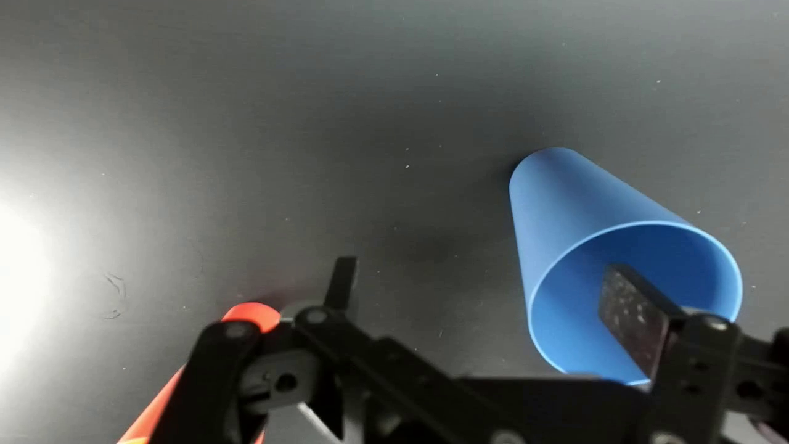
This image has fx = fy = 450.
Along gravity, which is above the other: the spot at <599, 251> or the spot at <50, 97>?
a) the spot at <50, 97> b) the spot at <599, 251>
b
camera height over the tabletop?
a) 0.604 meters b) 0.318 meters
b
